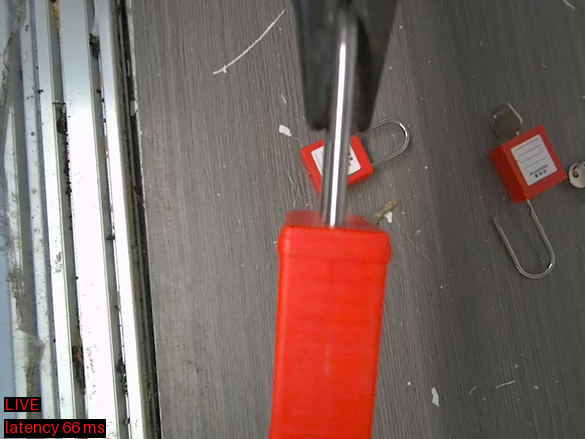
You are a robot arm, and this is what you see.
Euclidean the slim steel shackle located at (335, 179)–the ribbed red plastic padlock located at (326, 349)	0.03 metres
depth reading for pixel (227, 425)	0.27 metres
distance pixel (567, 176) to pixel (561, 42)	0.11 metres
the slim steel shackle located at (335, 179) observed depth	0.07 metres
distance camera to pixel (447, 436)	0.27 metres
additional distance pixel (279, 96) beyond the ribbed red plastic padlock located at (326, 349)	0.24 metres
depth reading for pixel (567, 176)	0.29 metres
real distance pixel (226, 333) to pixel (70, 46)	0.25 metres
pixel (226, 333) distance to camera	0.28 metres
